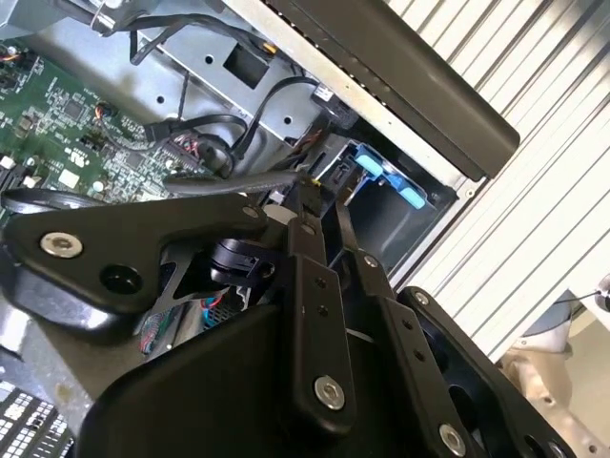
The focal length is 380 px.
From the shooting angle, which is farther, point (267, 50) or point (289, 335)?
point (267, 50)

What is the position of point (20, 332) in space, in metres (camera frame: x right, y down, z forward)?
(-0.048, 0.018, 0.063)

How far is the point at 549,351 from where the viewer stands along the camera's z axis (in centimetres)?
79.5

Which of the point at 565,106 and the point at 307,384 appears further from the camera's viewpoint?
the point at 565,106

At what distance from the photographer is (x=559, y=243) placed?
1.392 ft

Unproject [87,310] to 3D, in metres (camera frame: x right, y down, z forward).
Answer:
(-0.036, 0.014, 0.062)

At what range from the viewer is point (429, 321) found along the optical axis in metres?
0.108

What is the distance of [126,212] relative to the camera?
83 mm

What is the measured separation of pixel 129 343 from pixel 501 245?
0.430 meters

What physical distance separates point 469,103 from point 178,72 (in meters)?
0.236

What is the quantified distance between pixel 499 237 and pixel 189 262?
0.399 metres

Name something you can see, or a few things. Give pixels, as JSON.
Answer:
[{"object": "black disk wire", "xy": [233, 180]}]

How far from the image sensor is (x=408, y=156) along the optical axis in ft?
0.669

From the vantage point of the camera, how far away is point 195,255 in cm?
10.0

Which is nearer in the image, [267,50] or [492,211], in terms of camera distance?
[267,50]

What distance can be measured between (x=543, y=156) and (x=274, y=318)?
0.408 meters

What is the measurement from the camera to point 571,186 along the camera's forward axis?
40.2 centimetres

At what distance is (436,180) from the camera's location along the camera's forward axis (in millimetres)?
208
